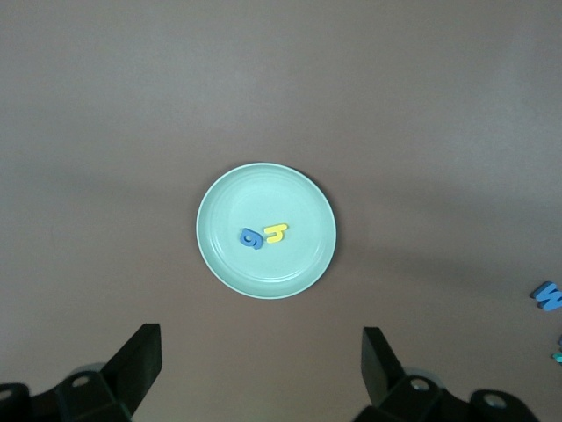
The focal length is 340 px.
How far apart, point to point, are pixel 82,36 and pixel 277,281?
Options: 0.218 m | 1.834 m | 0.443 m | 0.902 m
0.443 m

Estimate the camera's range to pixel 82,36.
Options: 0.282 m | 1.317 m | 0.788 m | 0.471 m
0.471 m

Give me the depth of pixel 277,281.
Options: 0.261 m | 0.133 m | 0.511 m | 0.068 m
0.511 m

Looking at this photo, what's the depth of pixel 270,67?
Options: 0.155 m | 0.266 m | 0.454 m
0.454 m

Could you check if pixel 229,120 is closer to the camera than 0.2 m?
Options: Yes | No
No

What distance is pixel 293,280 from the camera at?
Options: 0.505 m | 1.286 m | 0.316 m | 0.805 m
0.505 m

